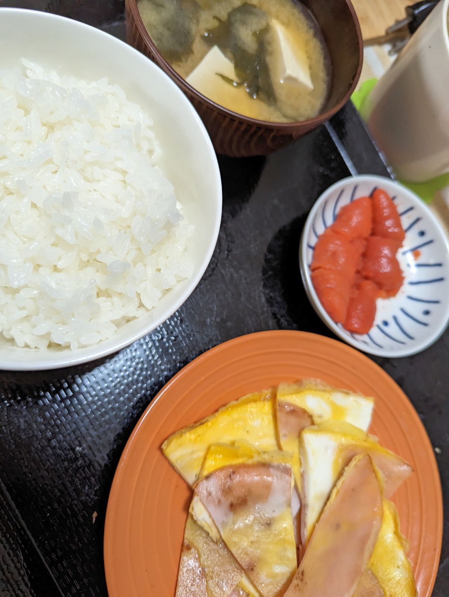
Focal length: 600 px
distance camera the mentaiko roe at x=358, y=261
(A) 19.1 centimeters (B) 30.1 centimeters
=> (B)
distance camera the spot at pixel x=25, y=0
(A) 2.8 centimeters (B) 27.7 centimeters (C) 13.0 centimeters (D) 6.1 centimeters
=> (B)
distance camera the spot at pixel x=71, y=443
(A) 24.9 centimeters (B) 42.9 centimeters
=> (A)
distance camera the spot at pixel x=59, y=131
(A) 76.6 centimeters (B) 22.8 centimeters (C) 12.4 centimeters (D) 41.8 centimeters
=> (B)
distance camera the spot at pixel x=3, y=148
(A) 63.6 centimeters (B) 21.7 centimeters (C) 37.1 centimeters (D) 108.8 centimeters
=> (B)
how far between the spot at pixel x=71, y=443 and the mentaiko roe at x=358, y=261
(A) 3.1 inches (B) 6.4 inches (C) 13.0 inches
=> (B)
